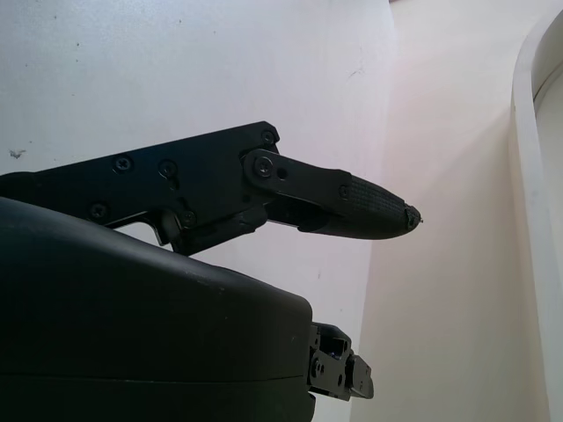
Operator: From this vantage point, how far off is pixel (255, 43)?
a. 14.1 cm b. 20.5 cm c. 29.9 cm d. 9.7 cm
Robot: c
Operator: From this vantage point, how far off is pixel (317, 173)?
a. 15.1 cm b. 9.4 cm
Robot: b
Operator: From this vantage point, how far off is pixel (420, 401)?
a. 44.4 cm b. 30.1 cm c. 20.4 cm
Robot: a
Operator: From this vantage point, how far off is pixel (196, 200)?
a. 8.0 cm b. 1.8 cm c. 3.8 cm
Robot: a
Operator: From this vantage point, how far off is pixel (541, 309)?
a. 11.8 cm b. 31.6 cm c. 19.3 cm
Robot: b
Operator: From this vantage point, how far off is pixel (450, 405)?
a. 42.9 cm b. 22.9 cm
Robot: a
